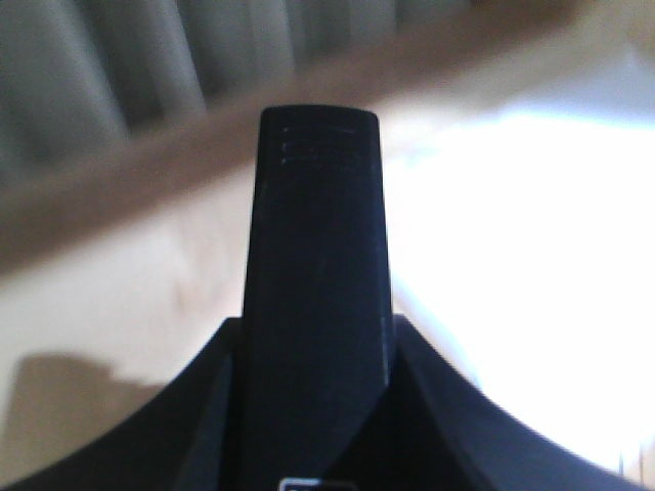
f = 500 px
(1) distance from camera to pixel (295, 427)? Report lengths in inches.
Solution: 3.5
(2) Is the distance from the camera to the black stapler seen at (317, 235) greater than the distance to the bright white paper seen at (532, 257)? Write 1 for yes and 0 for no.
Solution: 0
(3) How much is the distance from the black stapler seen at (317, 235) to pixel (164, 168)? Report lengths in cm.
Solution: 27.3
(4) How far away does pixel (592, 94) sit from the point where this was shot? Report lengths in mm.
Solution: 382
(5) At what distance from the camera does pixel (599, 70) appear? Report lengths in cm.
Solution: 40.1
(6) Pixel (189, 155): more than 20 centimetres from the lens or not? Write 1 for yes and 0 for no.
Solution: 1
